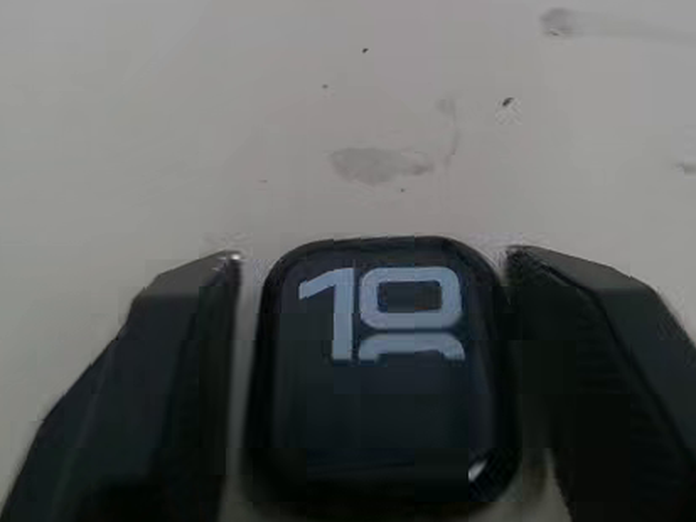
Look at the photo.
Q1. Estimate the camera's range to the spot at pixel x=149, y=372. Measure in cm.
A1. 6.8 centimeters

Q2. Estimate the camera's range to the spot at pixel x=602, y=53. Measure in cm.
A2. 12.9 centimeters

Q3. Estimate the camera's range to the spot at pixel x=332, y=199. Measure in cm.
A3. 11.6 centimeters

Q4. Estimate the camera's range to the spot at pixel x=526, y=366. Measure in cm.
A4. 9.2 centimeters

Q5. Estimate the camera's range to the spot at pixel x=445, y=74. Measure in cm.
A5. 12.9 centimeters

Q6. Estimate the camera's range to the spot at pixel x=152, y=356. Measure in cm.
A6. 7.1 centimeters

